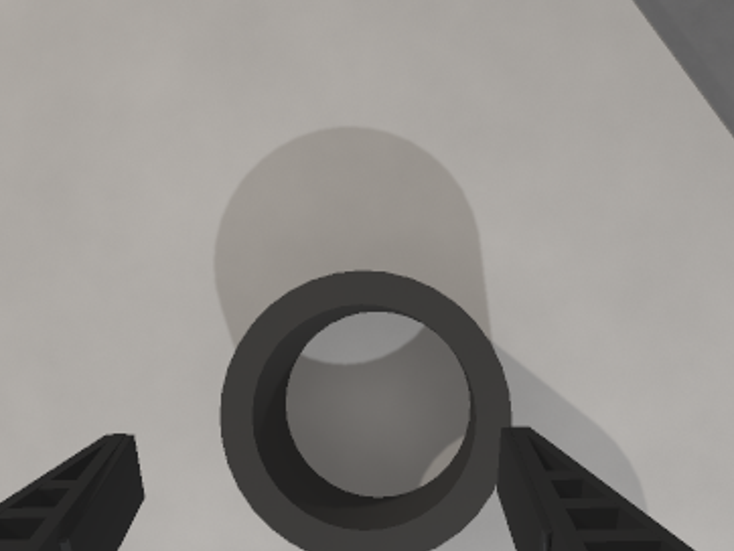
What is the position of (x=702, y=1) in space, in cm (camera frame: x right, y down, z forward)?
(51.3, -41.8, 103.6)

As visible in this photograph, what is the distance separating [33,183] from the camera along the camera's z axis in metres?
0.29

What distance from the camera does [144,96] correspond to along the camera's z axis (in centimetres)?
28.8

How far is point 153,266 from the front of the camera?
0.915 ft

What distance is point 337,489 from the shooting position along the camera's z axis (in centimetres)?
25.7

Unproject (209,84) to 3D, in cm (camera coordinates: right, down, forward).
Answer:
(-6.8, -8.1, 28.5)

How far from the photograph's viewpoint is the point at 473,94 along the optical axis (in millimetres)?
271

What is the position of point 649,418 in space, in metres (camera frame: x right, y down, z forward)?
(0.110, 0.056, 0.249)

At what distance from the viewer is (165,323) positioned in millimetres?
276

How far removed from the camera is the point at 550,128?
0.27m

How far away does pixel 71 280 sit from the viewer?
0.28 metres

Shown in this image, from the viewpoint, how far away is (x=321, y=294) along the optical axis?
0.22m
